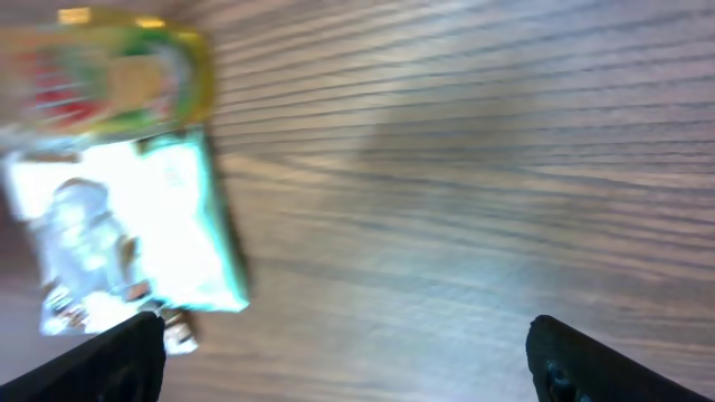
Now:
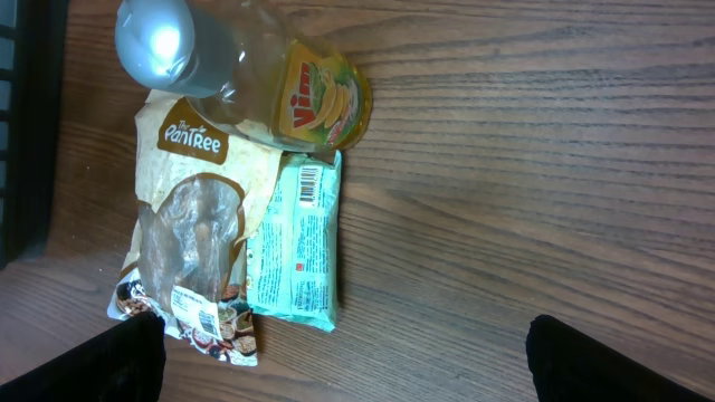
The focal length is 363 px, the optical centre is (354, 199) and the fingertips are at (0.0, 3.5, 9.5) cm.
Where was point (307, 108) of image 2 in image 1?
[79, 99]
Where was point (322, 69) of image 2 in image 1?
[80, 48]
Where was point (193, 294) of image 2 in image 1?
[110, 296]
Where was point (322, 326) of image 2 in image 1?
[231, 307]
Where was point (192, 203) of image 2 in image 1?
[71, 213]
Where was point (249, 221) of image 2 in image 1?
[123, 221]
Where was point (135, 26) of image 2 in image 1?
out of view
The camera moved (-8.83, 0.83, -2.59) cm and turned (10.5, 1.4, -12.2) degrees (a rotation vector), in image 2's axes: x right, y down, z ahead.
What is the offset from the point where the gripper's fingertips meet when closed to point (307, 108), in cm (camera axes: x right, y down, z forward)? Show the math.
Same point in image 1: (79, 99)
Lens distortion: small
Corrected for the turn = (79, 99) rotated by (-10.5, -1.4, 12.2) degrees = (98, 112)
Disparity in x = 98 - 307 = -209 px
Pixels from centre = 98 - 354 = -256 px
Depth = (focal length * move right - pixels from centre * move ahead) / disparity = (363 * (-8.83) - (-256) * (-2.59)) / (-209) = (-3205.29 - 663.04) / (-209) = -3868.33 / (-209) = 18.5 cm
Right of the camera = (x - centre x) * depth / focal length = (307 - 354) * 18.5 / 363 = -2.4 cm
Down from the camera = (y - centre y) * depth / focal length = (108 - 199) * 18.5 / 363 = -4.6 cm
From the fingertips = (right, down, depth) - fingertips = (-2.4, -4.6, 18.5) - (0.0, 3.5, 9.5) = (-2.4, -8.1, 9.0) cm
Between the fingers? no
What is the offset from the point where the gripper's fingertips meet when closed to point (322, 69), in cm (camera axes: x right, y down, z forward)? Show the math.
Same point in image 1: (80, 48)
Lens distortion: small
Corrected for the turn = (80, 48) rotated by (-10.5, -1.4, 12.2) degrees = (115, 68)
Disparity in x = 115 - 322 = -207 px
Pixels from centre = 115 - 354 = -239 px
Depth = (focal length * move right - pixels from centre * move ahead) / disparity = (363 * (-8.83) - (-239) * (-2.59)) / (-207) = (-3205.29 - 619.01) / (-207) = -3824.3 / (-207) = 18.5 cm
Right of the camera = (x - centre x) * depth / focal length = (322 - 354) * 18.5 / 363 = -1.6 cm
Down from the camera = (y - centre y) * depth / focal length = (69 - 199) * 18.5 / 363 = -6.6 cm
From the fingertips = (right, down, depth) - fingertips = (-1.6, -6.6, 18.5) - (0.0, 3.5, 9.5) = (-1.6, -10.1, 9.0) cm
Between the fingers? no
